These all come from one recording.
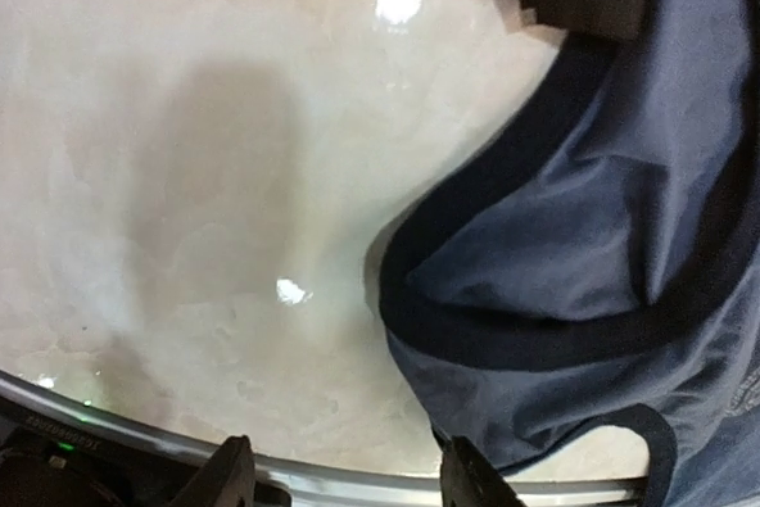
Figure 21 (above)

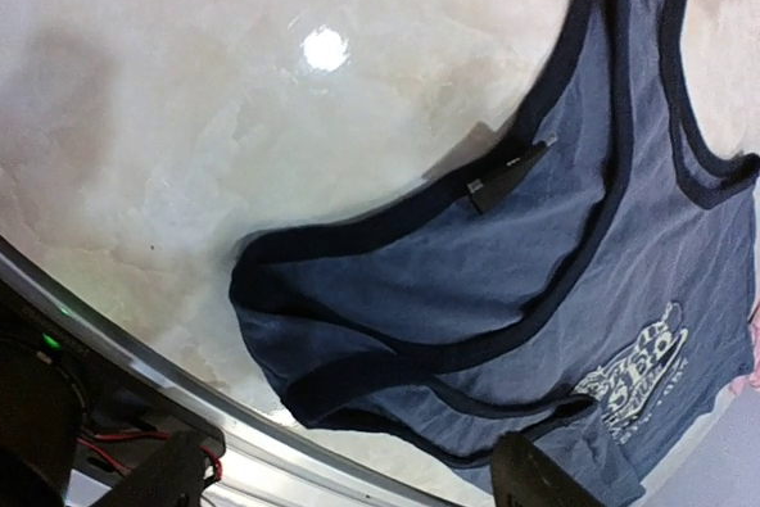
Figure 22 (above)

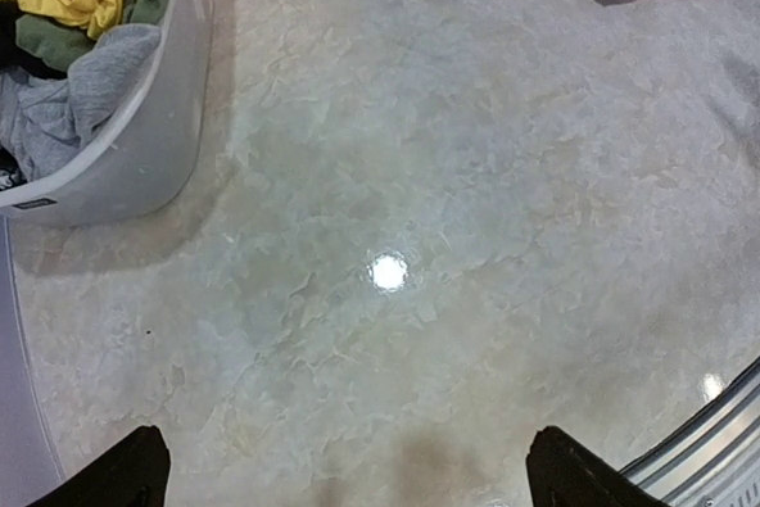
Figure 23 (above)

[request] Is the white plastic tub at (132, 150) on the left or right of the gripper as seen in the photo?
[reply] left
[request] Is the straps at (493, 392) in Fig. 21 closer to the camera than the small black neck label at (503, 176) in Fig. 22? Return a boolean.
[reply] true
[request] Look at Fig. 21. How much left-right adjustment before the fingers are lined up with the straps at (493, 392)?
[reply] right by 2in
